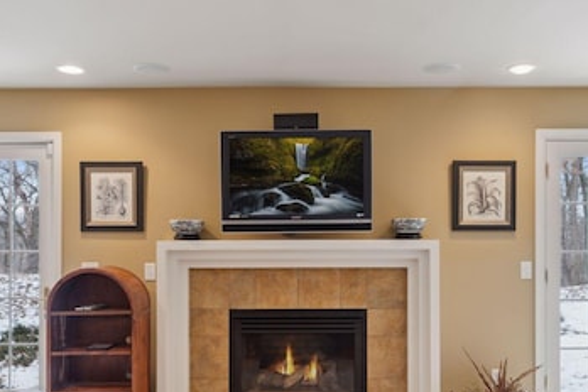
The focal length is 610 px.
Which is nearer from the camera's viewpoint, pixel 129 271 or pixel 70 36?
pixel 70 36

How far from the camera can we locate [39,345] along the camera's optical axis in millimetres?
4389

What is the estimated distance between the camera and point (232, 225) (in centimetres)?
426

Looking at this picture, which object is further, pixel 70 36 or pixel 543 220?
pixel 543 220

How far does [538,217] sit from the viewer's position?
440 cm

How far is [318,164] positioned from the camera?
14.0 feet

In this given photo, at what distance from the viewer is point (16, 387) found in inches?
173

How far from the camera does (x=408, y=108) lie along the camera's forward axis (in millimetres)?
4493

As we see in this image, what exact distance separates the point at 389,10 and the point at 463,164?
5.69 ft

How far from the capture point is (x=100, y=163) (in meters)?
4.45

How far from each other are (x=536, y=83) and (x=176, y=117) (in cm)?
257

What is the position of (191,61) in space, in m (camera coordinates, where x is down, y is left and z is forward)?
(-0.82, 0.63, 3.84)

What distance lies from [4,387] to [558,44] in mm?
4342

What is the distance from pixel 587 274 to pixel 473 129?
52.6 inches

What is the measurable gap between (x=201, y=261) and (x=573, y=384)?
2.83 m

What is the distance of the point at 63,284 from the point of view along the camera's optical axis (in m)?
4.05

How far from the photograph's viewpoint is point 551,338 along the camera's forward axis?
4356 mm

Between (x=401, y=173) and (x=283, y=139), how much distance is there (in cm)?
90

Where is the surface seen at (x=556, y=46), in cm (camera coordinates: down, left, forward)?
(-84, -150, 356)

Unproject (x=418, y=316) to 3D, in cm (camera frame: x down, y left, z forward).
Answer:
(86, -88, 428)

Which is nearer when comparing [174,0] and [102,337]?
[174,0]
